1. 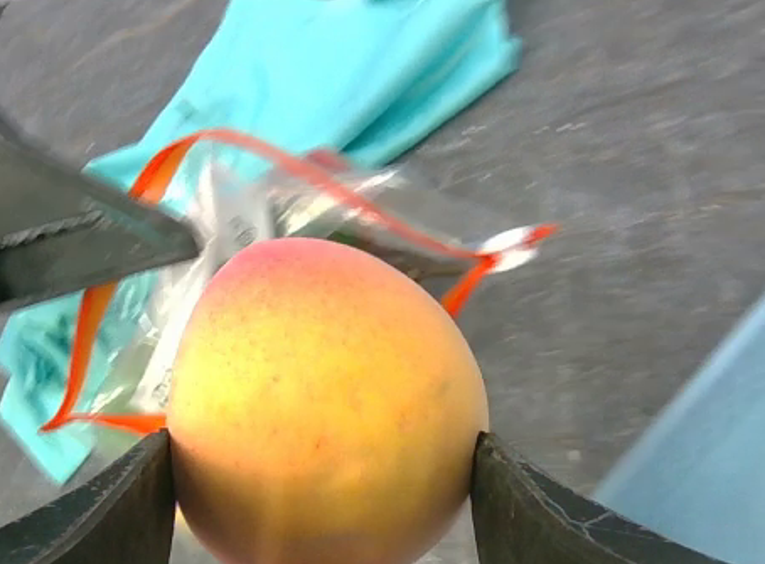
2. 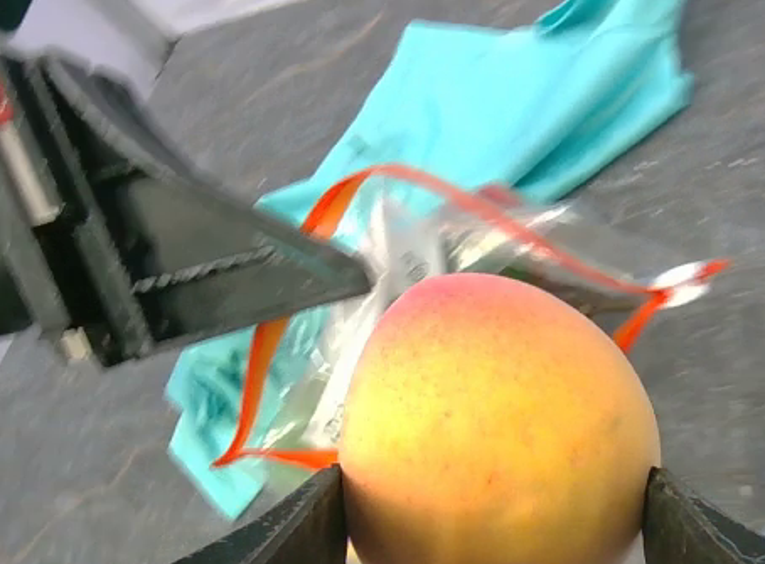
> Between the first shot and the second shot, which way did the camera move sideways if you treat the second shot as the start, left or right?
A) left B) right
B
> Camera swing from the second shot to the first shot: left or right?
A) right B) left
A
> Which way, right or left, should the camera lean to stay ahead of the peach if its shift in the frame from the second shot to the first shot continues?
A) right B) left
B
